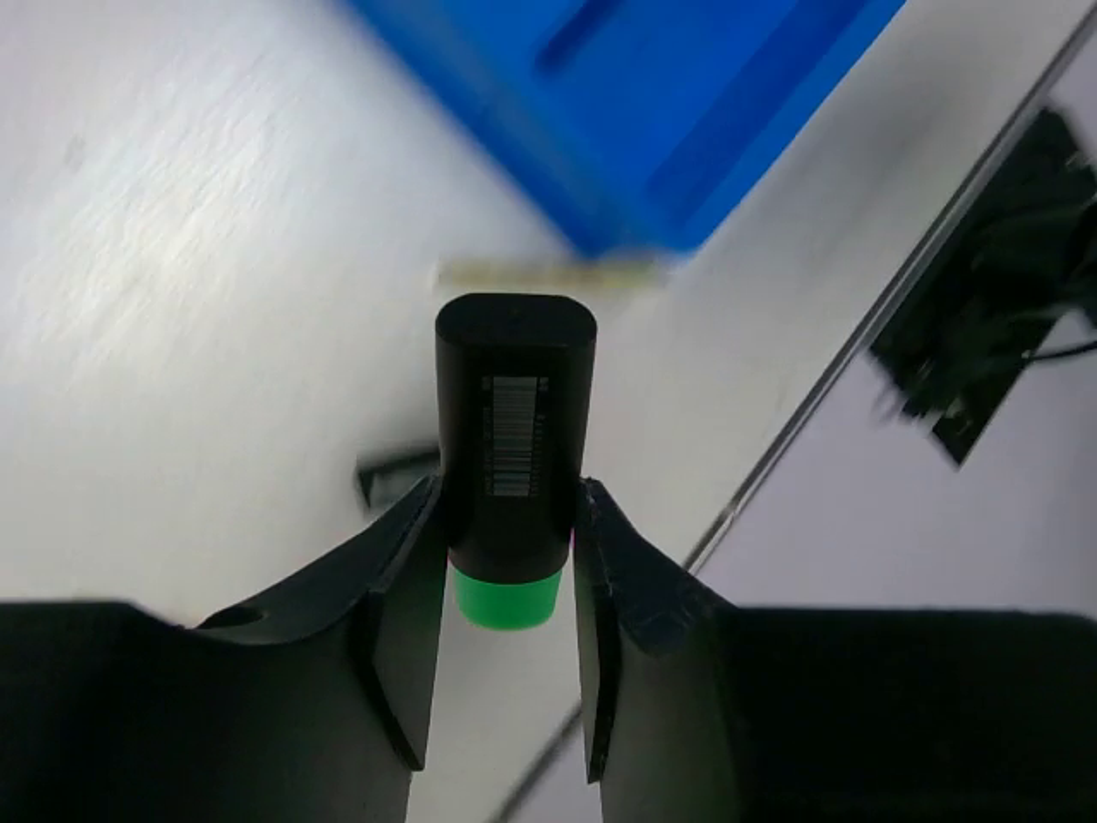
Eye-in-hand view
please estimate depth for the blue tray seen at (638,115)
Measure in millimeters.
324 mm from the camera.

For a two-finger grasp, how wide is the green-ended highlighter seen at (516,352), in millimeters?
Just about 25 mm.

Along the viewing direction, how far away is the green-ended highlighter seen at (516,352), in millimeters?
It's roughly 99 mm from the lens.

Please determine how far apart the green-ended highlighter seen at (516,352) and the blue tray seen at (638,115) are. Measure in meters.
They're about 0.268 m apart.

